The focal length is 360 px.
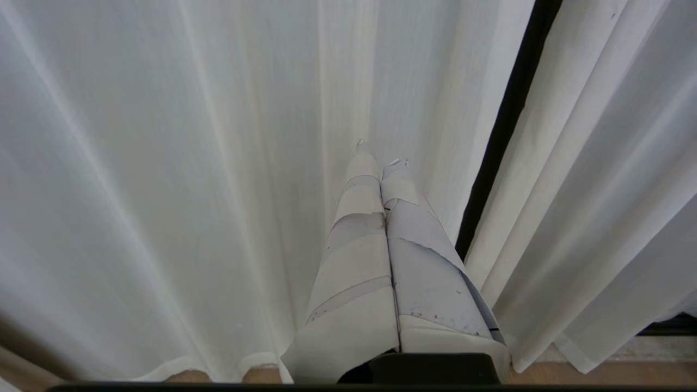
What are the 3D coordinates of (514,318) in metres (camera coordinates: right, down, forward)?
(0.439, 0.309, 0.937)

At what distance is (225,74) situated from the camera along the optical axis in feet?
1.685

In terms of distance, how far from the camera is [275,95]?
1.780ft

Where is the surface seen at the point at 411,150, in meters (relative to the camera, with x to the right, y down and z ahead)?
(0.109, -0.089, 0.615)

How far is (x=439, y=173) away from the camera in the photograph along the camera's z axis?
24.98 inches

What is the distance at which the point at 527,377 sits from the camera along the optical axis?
1047 mm

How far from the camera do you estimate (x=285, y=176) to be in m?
0.639

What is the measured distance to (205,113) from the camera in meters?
0.552

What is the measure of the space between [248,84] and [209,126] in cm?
10.1

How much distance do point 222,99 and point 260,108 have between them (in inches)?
2.20

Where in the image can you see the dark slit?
(504,141)

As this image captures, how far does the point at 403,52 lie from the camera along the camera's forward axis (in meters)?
0.507

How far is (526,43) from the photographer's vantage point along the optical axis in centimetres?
47.3
